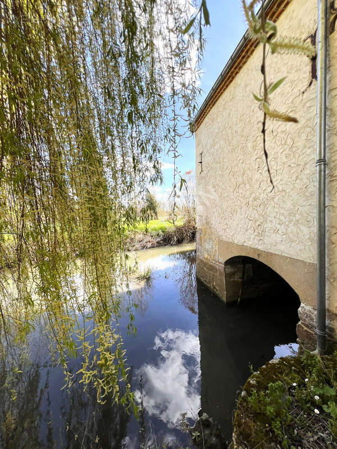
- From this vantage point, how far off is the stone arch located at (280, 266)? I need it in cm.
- Looks like 450.4 centimeters.
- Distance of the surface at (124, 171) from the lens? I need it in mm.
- Somewhere near 3156 millimeters.
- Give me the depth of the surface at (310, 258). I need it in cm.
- It's about 397.5 centimeters away.
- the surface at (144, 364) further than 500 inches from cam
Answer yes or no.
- no
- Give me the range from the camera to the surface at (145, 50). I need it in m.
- Maybe 2.592 meters.
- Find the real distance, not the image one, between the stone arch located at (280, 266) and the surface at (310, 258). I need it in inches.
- Roughly 24.6 inches.
